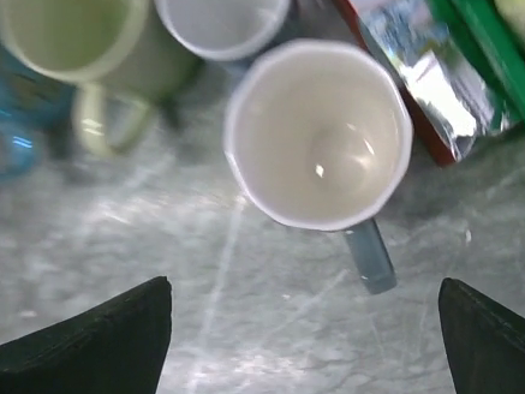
Along the gripper's pointing direction, the green mug at (73, 6) lies ahead of the fingertips by 211 mm.
The off-center distance of the green mug at (73, 6) from the gripper centerline is 150 mm to the left.
Right now, the white mug at (318, 132) is 185 mm from the gripper tips.
